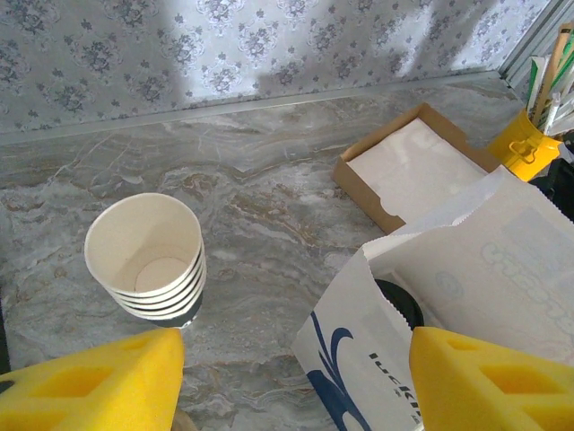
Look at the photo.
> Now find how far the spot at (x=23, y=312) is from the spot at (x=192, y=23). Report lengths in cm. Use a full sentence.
The distance from the spot at (x=192, y=23) to the spot at (x=23, y=312) is 42.6cm.
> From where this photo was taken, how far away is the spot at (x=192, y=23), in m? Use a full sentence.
The spot at (x=192, y=23) is at a depth of 0.490m.
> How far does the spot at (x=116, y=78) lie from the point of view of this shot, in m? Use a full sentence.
Measured from the camera, the spot at (x=116, y=78) is 0.521m away.
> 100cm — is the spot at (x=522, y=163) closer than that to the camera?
Yep.
